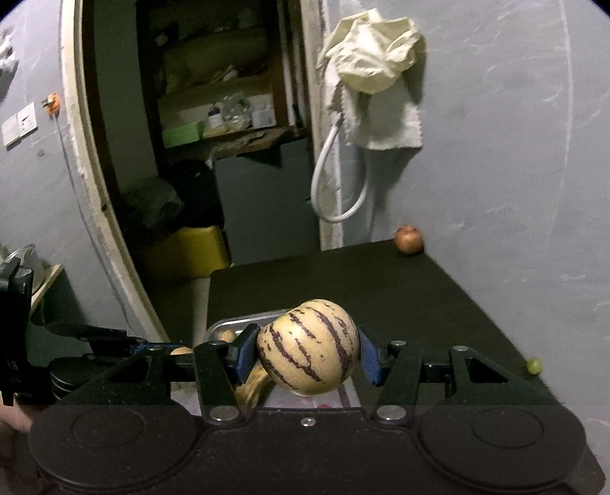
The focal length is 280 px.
Query: Could you check if the spot at (115,187) is closer to the camera than 130 cm? (Y/N)
Result: Y.
Query: Give me the depth of the spot at (252,319).
Result: About 46.5 cm.
Query: How far apart are the spot at (115,187) and the spot at (501,150) in real space, point to point?
Result: About 105.7 cm.
Query: Checking: how far is the spot at (540,153) from my camera right now?
Result: About 26.4 cm.
